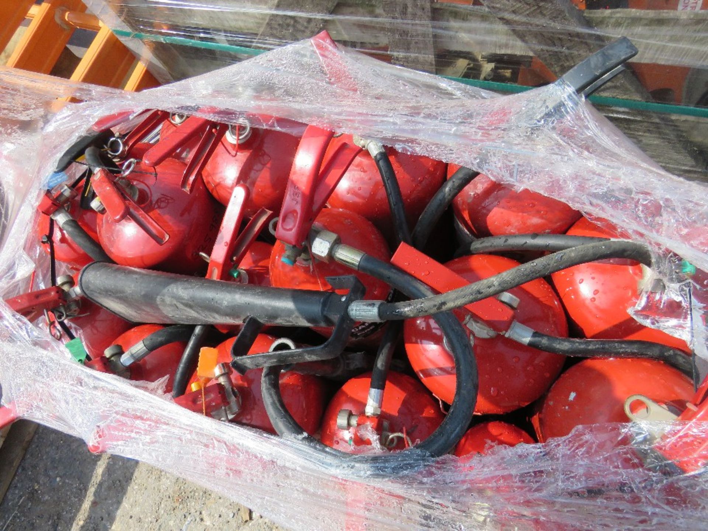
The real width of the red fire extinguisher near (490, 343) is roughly 15.4 cm.
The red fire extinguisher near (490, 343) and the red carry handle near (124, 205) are 41.3 cm apart.
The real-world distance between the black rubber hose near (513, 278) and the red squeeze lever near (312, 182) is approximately 21.9 cm.
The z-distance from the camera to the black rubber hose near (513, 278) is 50.3 cm.
